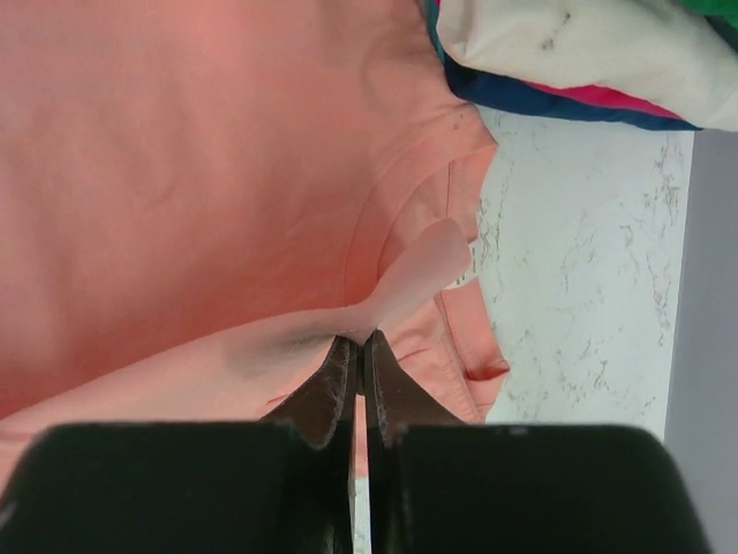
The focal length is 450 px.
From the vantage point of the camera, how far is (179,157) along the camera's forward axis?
0.699 feet

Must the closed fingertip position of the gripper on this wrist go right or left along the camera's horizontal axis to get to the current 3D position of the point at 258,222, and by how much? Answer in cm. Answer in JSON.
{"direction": "left", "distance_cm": 5.4}

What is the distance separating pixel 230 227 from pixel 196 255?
0.070 ft

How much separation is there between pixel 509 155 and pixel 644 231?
0.496ft

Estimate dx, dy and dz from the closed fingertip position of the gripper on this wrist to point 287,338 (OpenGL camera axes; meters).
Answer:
(-0.030, -0.003, -0.031)

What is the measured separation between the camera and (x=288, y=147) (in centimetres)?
23.3

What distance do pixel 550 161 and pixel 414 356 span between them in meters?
0.161

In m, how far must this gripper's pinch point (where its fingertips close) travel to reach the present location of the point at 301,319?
0.031

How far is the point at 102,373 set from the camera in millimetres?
218

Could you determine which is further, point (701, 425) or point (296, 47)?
point (701, 425)

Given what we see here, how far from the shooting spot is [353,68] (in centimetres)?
23.8

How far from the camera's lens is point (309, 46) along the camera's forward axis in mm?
227

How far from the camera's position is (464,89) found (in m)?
0.234

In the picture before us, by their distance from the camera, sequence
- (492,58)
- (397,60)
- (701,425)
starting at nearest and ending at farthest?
(492,58)
(397,60)
(701,425)

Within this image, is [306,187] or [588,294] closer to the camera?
[306,187]

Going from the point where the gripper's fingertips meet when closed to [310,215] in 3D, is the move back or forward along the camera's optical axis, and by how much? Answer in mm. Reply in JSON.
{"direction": "forward", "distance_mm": 95}

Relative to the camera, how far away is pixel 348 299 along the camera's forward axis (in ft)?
0.859

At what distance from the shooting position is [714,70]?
224 millimetres

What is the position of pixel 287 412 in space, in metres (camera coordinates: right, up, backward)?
(-0.014, -0.025, -0.082)

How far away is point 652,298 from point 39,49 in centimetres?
43.7

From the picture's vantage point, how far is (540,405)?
346mm

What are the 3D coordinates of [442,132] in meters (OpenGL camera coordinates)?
(0.044, 0.086, -0.265)

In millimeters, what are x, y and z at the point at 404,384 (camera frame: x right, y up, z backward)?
(8, -23, -97)

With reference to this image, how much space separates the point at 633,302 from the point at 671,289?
49mm

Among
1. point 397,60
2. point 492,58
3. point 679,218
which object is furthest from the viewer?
point 679,218

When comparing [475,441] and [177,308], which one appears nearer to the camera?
[475,441]
